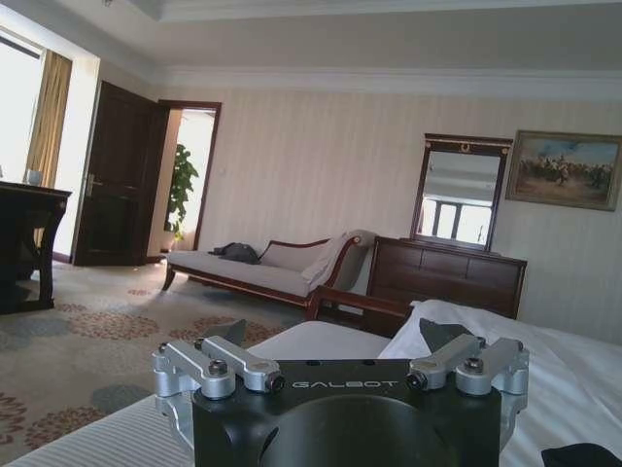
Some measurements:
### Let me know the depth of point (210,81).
The range from the camera to point (210,81) is 14.7 feet.

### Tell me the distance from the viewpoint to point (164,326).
The camera is separated from point (164,326) by 8.7 feet.

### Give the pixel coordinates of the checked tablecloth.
I don't see any checked tablecloth in this image.

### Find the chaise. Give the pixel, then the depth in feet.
(262,272), 11.1 feet

